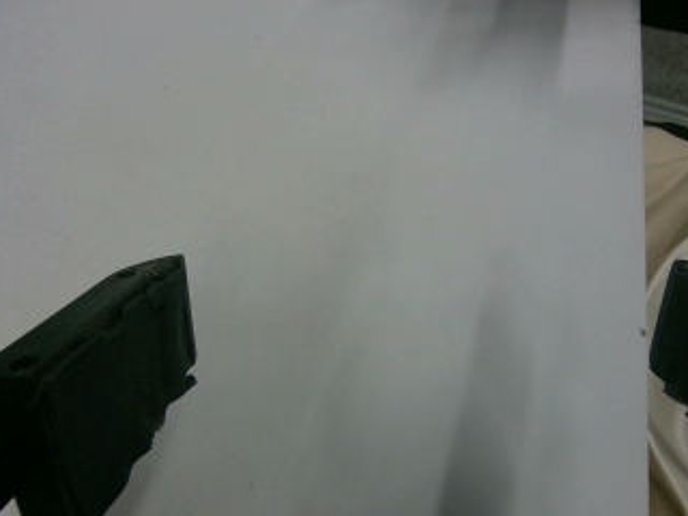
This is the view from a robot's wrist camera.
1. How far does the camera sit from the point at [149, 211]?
Roughly 180 millimetres from the viewpoint.
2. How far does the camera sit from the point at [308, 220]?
Roughly 178 millimetres from the viewpoint.
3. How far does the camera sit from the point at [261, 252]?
Roughly 170 millimetres from the viewpoint.
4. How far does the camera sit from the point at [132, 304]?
Roughly 74 millimetres from the viewpoint.
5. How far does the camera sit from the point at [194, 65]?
Roughly 227 millimetres from the viewpoint.
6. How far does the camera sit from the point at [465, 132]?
Roughly 204 millimetres from the viewpoint.
